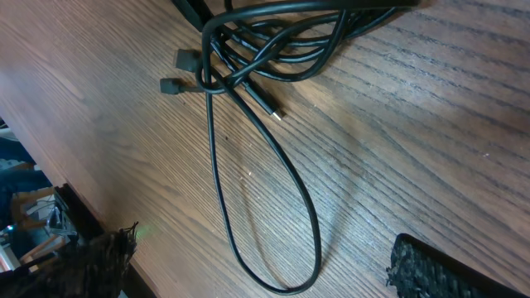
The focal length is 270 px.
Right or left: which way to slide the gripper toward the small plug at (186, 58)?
left
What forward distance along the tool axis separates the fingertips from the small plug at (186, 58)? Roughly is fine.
14 centimeters along the approach axis.
